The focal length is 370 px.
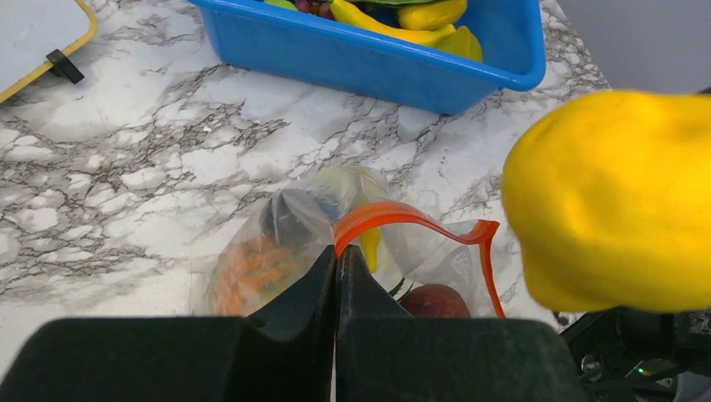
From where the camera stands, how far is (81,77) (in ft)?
1.223

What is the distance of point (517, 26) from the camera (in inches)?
17.59

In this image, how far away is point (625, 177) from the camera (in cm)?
9.5

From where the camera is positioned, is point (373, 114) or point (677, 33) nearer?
point (373, 114)

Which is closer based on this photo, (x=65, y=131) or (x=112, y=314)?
(x=112, y=314)

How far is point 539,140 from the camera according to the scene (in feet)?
0.380

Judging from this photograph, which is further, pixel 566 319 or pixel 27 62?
pixel 566 319

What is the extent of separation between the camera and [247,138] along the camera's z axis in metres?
0.420

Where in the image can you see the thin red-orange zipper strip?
[394, 214]

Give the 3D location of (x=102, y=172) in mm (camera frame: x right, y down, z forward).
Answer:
(-252, -28, 368)

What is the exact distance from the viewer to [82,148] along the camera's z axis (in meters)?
0.369

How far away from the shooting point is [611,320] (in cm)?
47.6

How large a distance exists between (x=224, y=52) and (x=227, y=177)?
0.456ft

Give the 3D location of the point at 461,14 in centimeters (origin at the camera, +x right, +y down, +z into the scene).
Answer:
(14.8, -26.0, 51.5)

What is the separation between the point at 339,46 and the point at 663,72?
0.564 metres

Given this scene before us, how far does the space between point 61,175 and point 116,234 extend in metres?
0.079

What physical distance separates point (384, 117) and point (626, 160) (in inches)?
15.67

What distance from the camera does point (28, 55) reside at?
345 millimetres

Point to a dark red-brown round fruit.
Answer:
(433,300)
